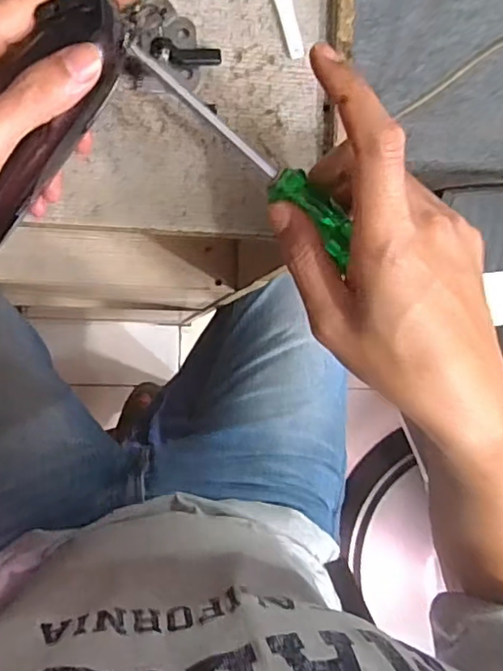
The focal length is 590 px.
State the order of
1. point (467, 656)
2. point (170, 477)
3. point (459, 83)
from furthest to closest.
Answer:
point (459, 83) → point (170, 477) → point (467, 656)

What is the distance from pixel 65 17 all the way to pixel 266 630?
32.4 cm

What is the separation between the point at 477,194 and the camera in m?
1.041

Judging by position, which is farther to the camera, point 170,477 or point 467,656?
point 170,477

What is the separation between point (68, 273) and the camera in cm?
60.0

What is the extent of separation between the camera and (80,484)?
59.4 centimetres

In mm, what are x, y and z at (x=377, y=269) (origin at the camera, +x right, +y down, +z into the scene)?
(53, -29, 270)

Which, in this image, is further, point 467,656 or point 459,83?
point 459,83

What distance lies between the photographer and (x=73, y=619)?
33.8 centimetres

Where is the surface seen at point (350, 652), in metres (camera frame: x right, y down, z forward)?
(0.046, 0.160, 0.302)

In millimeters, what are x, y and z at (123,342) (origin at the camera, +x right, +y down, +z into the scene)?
(-281, 16, 1208)

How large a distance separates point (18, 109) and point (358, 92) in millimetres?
148

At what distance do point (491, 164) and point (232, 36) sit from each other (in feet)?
2.894

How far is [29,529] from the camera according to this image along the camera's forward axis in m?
0.570

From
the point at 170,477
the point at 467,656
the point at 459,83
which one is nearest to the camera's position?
the point at 467,656

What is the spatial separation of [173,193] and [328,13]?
5.92 inches

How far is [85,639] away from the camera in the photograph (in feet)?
1.033

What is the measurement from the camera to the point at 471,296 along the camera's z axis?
292mm

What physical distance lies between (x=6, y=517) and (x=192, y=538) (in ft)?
0.749

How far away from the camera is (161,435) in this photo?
2.770 ft

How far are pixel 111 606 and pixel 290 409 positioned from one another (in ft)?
1.178

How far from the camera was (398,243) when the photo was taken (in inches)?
10.50
